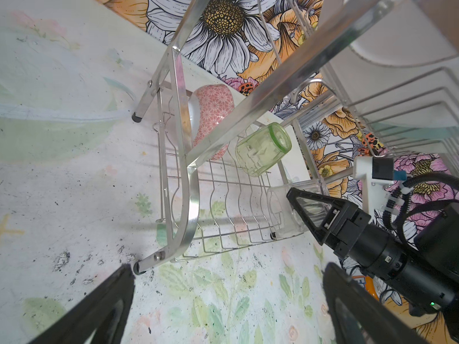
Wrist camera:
- Euclidean distance, fingertips → the dish rack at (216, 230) (cm)? Just the number.
= 28
